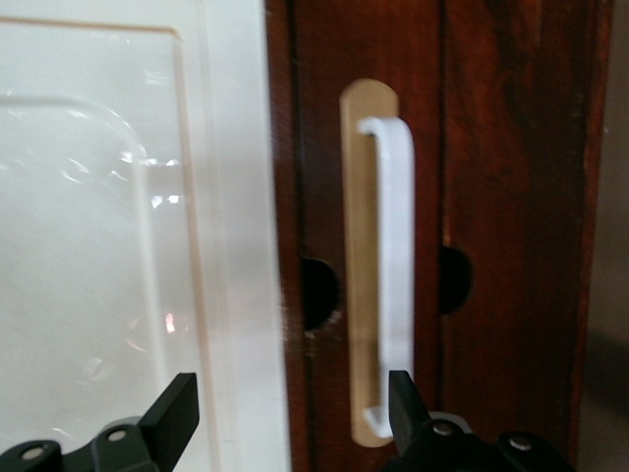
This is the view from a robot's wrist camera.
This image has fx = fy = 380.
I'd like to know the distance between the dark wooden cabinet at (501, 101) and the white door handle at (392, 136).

Roughly 8.4 cm

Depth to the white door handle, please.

Roughly 16.9 cm

